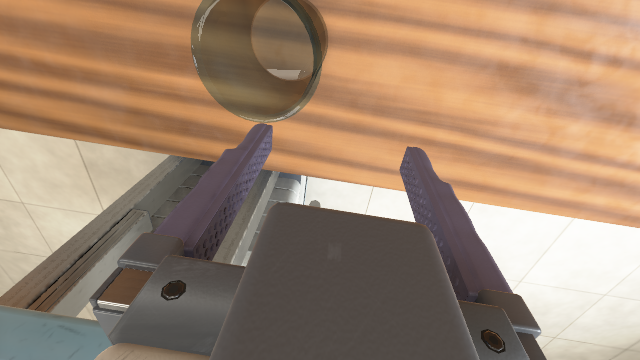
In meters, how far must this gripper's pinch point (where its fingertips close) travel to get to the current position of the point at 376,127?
0.21

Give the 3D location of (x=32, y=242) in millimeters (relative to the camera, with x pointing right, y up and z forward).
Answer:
(-1929, -419, 1816)

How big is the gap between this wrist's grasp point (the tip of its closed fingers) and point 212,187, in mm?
85

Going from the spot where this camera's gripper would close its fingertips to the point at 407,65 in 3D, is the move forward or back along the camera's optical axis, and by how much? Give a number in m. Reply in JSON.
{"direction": "forward", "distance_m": 0.147}

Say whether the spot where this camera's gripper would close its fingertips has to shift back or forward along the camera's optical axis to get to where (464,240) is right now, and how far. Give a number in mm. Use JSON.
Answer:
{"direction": "back", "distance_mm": 71}

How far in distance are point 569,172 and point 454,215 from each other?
1.269 feet

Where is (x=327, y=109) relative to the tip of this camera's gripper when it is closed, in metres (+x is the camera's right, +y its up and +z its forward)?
(-0.001, 0.071, 0.183)

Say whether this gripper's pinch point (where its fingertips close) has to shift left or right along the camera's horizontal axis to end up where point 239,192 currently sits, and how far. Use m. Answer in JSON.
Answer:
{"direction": "left", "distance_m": 0.045}

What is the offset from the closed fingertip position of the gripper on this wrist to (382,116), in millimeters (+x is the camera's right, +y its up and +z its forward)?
(70, 62, 182)

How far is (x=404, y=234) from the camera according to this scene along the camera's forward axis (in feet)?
0.16

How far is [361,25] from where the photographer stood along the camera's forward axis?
0.973 ft

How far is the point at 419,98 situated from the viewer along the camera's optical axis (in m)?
0.33

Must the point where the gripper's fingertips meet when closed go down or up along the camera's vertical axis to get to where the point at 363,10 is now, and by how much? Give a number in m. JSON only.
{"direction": "up", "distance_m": 0.161}

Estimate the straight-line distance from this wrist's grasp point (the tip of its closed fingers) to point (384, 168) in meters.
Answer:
0.24

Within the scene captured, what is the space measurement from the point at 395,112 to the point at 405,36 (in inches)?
3.38

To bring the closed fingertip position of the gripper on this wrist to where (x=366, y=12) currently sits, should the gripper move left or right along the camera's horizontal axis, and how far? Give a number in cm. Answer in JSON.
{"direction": "right", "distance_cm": 3.9}

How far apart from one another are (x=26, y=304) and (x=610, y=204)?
93.9cm

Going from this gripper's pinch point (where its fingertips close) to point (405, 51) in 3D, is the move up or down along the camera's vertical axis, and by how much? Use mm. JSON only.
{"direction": "up", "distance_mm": 126}

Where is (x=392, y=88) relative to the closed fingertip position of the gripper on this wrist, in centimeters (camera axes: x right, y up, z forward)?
(7.7, 9.1, 16.2)

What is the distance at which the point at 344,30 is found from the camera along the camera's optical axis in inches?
11.83
